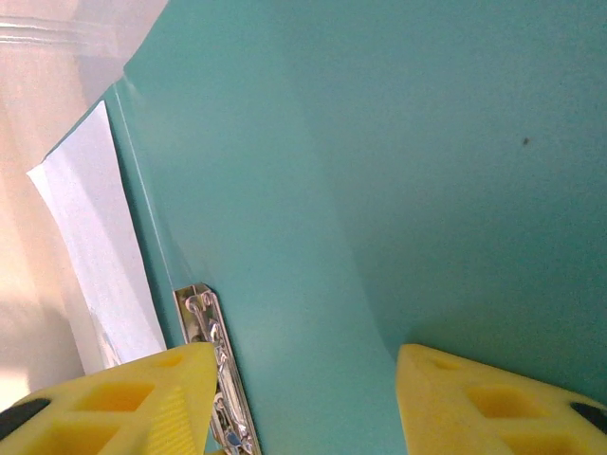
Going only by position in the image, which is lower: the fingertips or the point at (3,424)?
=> the point at (3,424)
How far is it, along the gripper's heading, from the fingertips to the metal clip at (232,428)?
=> ~38 mm
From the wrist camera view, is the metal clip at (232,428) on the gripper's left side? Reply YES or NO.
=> YES
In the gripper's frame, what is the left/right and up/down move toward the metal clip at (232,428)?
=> 32 mm to the left, 82 mm down
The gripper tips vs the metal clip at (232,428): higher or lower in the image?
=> higher
